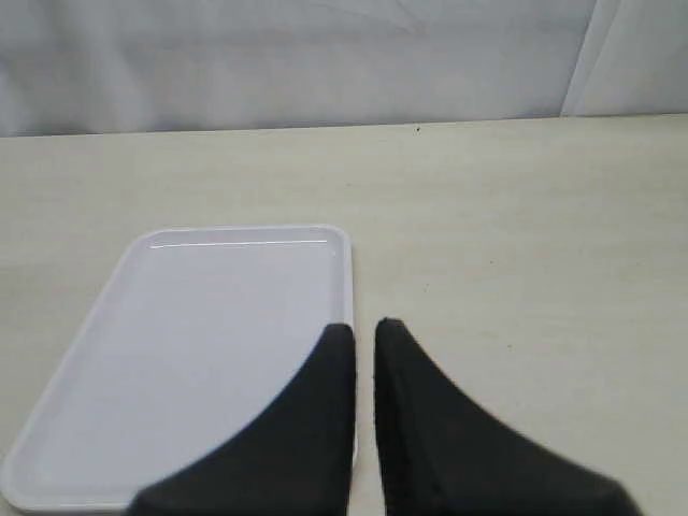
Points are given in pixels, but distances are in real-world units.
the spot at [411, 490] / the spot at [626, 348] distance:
35.7 centimeters.
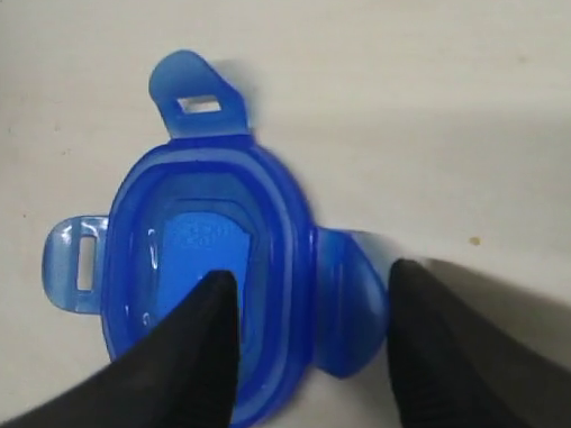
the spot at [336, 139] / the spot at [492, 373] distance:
7.4 centimeters.
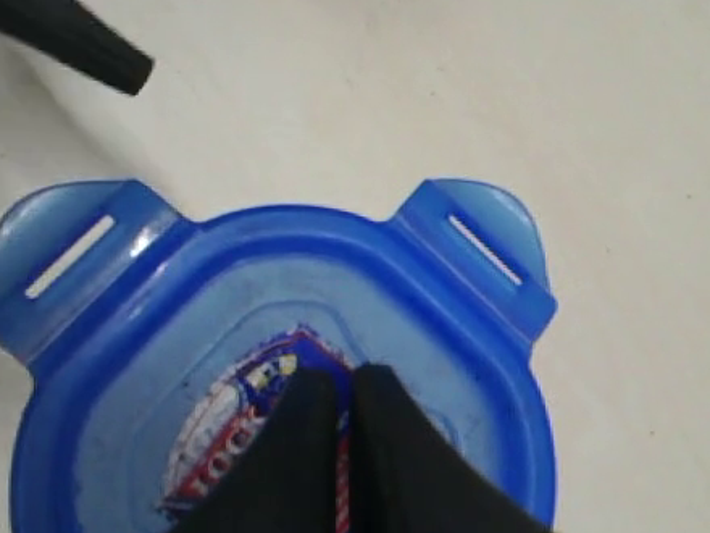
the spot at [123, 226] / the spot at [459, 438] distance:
6.0 centimeters.
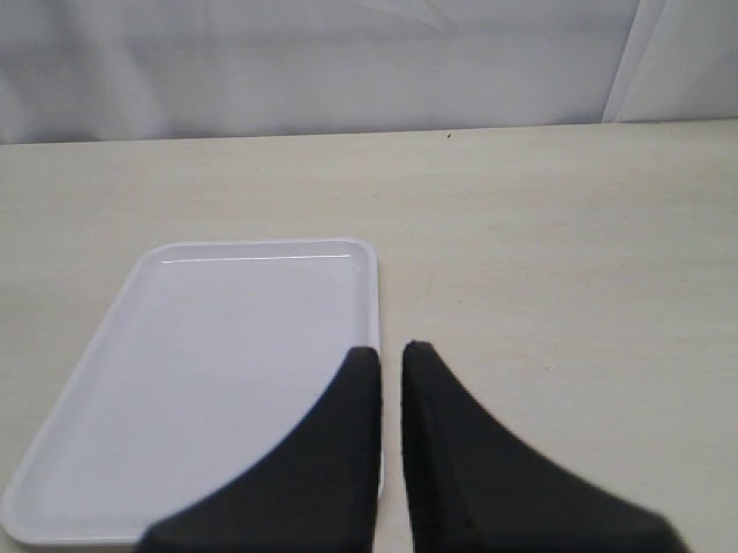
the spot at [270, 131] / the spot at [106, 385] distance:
41.1 centimeters.
